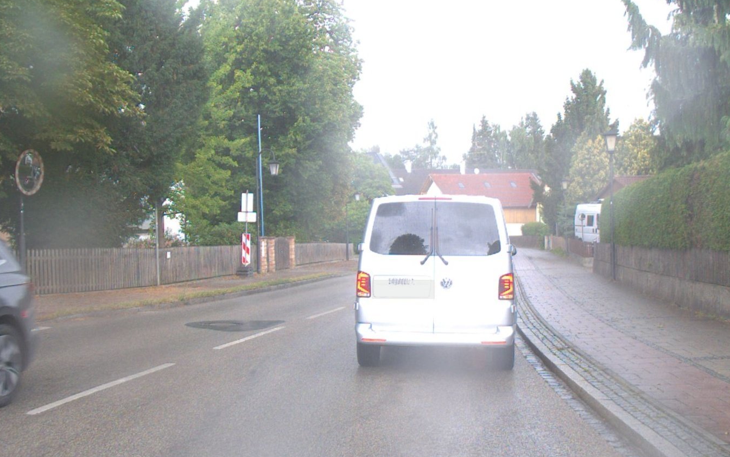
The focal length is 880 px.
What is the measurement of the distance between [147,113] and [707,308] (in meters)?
14.0

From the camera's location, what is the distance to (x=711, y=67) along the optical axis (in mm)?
17820

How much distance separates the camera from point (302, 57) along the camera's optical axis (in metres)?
40.7

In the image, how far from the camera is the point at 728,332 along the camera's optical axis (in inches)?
475

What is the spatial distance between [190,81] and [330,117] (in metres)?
18.2

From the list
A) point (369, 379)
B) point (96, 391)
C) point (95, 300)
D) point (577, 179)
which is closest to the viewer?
point (96, 391)

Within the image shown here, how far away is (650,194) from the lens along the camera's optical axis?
63.5 ft

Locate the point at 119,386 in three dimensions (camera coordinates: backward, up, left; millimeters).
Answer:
(-8864, -1521, 2492)

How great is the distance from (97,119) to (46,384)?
495 inches

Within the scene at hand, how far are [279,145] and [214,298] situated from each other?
21.6 meters

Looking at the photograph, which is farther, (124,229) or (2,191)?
(124,229)

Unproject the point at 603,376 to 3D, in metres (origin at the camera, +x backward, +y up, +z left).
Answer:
(-9.05, -1.46, -2.47)

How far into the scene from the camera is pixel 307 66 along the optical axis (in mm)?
40324

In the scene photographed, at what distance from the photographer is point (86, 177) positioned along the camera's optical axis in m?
21.0

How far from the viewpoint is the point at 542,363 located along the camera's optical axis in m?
10.8

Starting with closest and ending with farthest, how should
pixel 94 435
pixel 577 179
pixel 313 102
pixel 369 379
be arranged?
pixel 94 435 < pixel 369 379 < pixel 313 102 < pixel 577 179

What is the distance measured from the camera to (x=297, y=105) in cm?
3972

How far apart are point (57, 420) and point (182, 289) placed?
53.3 ft

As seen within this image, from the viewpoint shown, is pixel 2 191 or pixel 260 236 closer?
pixel 2 191

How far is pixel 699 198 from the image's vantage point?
50.8 ft

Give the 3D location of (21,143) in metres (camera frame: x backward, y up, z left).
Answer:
(-19.62, 1.81, 7.68)

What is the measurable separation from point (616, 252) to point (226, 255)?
13014 mm

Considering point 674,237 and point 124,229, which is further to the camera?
point 124,229
